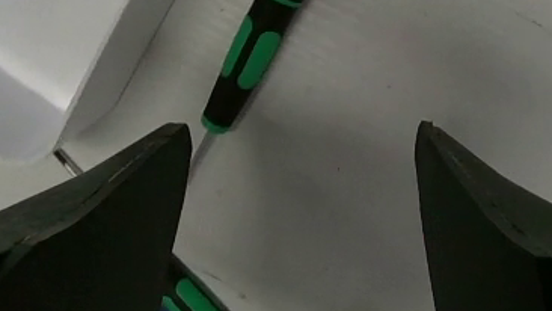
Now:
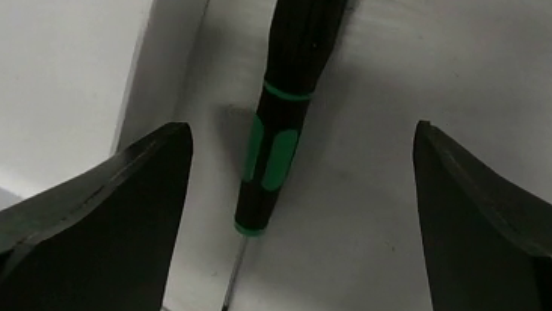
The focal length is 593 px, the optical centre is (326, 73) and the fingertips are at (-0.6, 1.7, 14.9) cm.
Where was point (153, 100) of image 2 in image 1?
out of view
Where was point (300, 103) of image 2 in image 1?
[289, 9]
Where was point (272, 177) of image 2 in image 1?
[248, 76]
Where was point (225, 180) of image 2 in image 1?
[202, 70]
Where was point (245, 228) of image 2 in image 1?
[211, 123]
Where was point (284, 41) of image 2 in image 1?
out of view
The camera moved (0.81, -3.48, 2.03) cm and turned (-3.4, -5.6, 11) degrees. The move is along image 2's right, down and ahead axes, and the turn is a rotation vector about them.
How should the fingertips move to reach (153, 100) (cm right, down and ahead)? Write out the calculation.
Same point in image 1: out of view, so can't triangulate
Estimated depth ≈ 14.7 cm
Right of the camera = (x − centre x) × depth / focal length = (153 − 326) × 14.7 / 593 = -4.3 cm
Down from the camera = (y − centre y) × depth / focal length = (100 − 73) × 14.7 / 593 = 0.7 cm
Offset = (right, down, depth) − fingertips = (-4.3, 0.7, 14.7) − (-0.6, 1.7, 14.9) = (-3.7, -1.0, -0.2) cm
Would the fingertips close on that exact spot? maybe
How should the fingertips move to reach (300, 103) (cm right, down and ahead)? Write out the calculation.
Same point in image 1: (289, 9)
Lens distortion: small
With the camera's turn undone = (289, 9) rotated by (3.4, 5.6, -11) degrees = (332, -24)
Shift in y = -24 − 103 = -127 px
Pixels from centre = -24 − 73 = -97 px
Depth = (focal length × move down − pixels from centre × move ahead) / shift = (593 × (-3.48) − (-97) × 2.03) / (-127) = (-2063.64 − (-196.91)) / (-127) = -1866.73 / (-127) = 14.7 cm
Right of the camera = (x − centre x) × depth / focal length = (300 − 326) × 14.7 / 593 = -0.6 cm
Down from the camera = (y − centre y) × depth / focal length = (103 − 73) × 14.7 / 593 = 0.7 cm
Offset = (right, down, depth) − fingertips = (-0.6, 0.7, 14.7) − (-0.6, 1.7, 14.9) = (0.0, -1.0, -0.2) cm
Would the fingertips close on that exact spot? maybe
